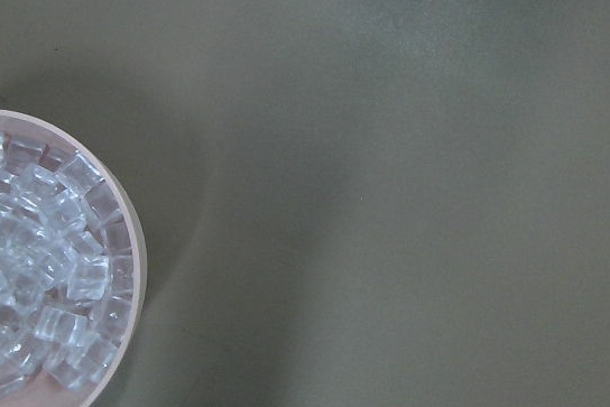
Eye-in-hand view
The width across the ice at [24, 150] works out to 0.8 inches.
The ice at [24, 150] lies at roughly 13.7 inches from the camera.
